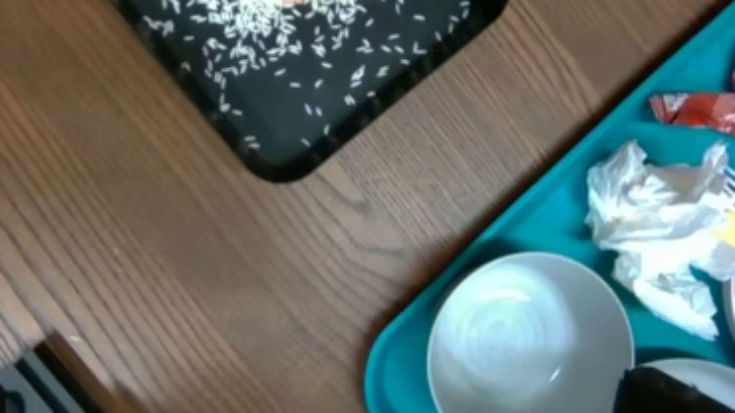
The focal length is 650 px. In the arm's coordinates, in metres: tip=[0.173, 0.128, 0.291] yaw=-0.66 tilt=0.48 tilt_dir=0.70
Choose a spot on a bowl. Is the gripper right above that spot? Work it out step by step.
Bowl: pixel (531, 348)
Where the gripper would land: (256, 224)
Error right in the picture ≈ 0.171 m
Error up in the picture ≈ -0.077 m
Picture right, in the arm's axes = (cos(yaw), sin(yaw)) = (cos(-0.66), sin(-0.66)) = (0.790, -0.613)
Picture up, in the arm's axes = (-sin(yaw), cos(yaw)) = (0.613, 0.790)
Move = error right × picture right + error up × picture up = 0.171 × (0.790, -0.613) + (-0.077) × (0.613, 0.790) = (0.088, -0.166) m
Goal = tip + move = (0.173, 0.128) + (0.088, -0.166) = (0.261, -0.038) m
Length of the move = √(0.088² + (-0.166)²) = 0.188 m
Lined up (within 0.02 m)? 0.188 ≥ 0.02, so no
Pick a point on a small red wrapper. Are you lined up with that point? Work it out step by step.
Small red wrapper: pixel (734, 114)
Where the gripper would land: (256, 224)
Error right in the picture ≈ 0.292 m
Error up in the picture ≈ 0.069 m
Picture right, in the arm's axes = (cos(yaw), sin(yaw)) = (cos(-0.66), sin(-0.66)) = (0.790, -0.613)
Picture up, in the arm's axes = (-sin(yaw), cos(yaw)) = (0.613, 0.790)
Move = error right × picture right + error up × picture up = 0.292 × (0.790, -0.613) + 0.069 × (0.613, 0.790) = (0.273, -0.124) m
Goal = tip + move = (0.173, 0.128) + (0.273, -0.124) = (0.446, 0.004) m
Length of the move = √(0.273² + (-0.124)²) = 0.300 m
Lined up (within 0.02 m)? 0.300 ≥ 0.02, so no
